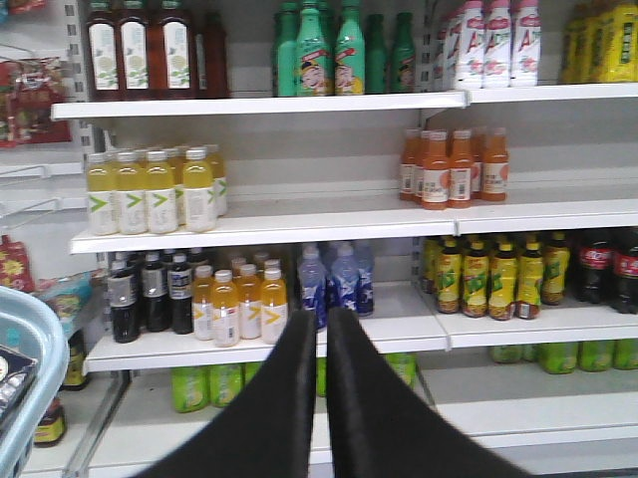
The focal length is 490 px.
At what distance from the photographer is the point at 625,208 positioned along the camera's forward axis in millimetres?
1224

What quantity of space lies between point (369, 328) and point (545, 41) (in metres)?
0.917

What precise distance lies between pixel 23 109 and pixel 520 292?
1388mm

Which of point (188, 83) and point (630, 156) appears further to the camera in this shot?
point (630, 156)

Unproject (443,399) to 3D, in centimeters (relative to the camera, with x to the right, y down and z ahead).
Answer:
(35.5, 49.7, 139.0)

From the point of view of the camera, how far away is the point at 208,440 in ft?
0.229

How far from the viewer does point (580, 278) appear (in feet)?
4.521

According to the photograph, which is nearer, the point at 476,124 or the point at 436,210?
the point at 436,210

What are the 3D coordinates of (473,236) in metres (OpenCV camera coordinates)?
(0.422, 0.036, 1.332)

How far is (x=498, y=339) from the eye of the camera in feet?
4.104

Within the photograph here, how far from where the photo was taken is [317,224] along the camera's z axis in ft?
3.890

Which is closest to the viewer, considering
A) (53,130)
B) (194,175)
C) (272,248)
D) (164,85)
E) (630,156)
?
(194,175)

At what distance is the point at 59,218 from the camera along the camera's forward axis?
1.227 metres

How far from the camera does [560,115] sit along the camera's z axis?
1.386m

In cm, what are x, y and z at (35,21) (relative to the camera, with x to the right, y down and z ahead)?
(-72.2, -52.0, 127.7)

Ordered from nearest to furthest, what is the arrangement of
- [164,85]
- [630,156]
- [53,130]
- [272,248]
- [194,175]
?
[194,175] < [164,85] < [272,248] < [53,130] < [630,156]

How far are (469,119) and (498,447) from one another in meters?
0.859

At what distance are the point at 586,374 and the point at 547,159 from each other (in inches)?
25.74

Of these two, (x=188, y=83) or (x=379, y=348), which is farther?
(x=379, y=348)

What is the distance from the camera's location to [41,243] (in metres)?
1.251

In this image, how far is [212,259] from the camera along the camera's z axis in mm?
1120

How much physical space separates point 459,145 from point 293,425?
1.249 m

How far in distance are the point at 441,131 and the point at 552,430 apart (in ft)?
2.682
